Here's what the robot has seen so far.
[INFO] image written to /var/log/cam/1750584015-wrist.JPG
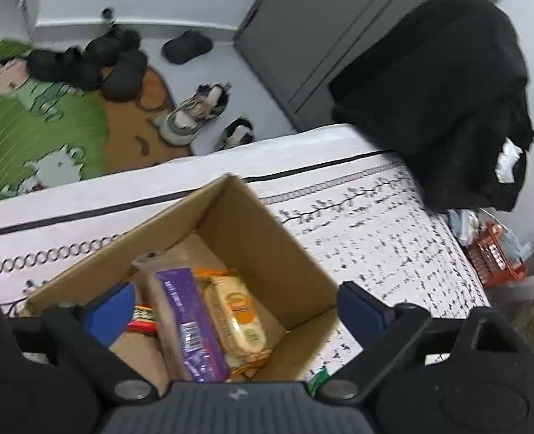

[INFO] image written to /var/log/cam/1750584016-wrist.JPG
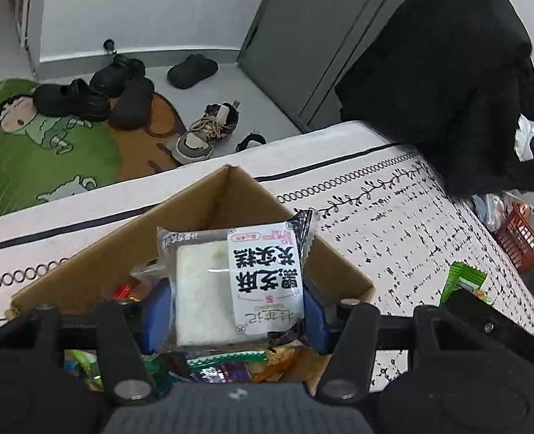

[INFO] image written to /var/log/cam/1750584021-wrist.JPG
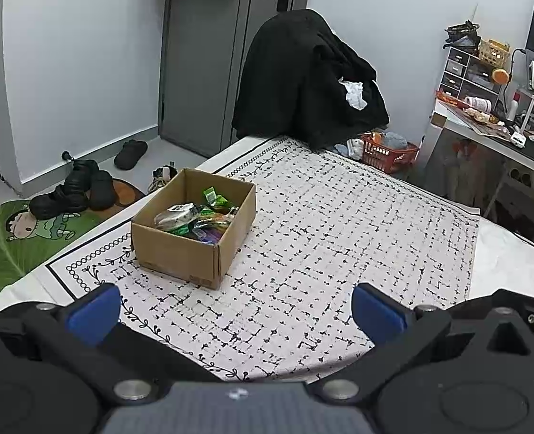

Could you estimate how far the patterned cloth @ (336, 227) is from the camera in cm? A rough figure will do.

72 centimeters.

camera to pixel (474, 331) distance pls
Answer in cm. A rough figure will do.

8 centimeters.

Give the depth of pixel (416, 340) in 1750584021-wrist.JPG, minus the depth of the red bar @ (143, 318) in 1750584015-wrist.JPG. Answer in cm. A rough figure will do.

-18 centimeters.

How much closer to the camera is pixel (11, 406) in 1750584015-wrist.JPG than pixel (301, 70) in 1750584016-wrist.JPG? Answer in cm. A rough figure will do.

123 centimeters.

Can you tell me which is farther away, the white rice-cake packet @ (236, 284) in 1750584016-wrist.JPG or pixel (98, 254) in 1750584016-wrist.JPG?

Pixel (98, 254) in 1750584016-wrist.JPG.

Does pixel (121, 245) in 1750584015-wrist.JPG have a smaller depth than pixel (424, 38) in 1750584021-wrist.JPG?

Yep.

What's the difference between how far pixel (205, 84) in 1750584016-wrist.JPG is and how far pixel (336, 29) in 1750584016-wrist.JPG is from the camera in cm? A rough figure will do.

18 centimeters.

